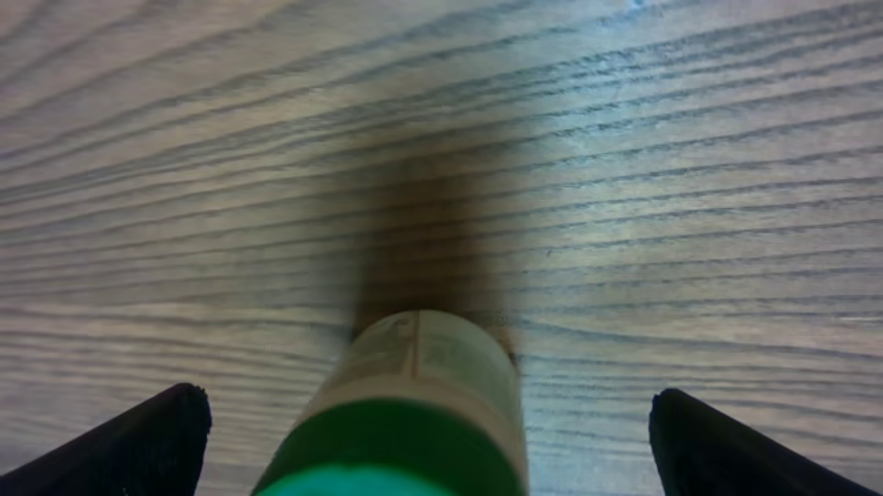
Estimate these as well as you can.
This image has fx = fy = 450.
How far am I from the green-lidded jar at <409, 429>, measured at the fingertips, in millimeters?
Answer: Around 7 mm to the green-lidded jar at <409, 429>.
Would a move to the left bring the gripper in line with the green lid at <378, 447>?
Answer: Yes
